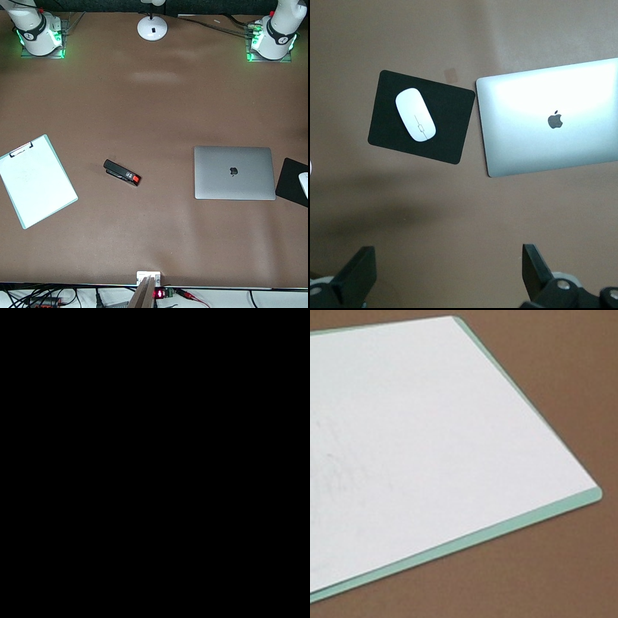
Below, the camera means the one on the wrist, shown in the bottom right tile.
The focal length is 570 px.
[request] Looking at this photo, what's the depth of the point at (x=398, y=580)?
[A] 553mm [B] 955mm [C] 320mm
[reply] C
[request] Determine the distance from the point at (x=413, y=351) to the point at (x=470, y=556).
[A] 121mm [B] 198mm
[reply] B
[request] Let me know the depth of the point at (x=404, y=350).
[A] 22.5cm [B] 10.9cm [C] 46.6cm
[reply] C
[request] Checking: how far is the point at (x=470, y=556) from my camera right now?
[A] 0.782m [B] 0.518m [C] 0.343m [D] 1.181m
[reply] C
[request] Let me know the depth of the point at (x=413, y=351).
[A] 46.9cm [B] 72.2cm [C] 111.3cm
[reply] A
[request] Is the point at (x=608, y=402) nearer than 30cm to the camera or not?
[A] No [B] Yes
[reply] A
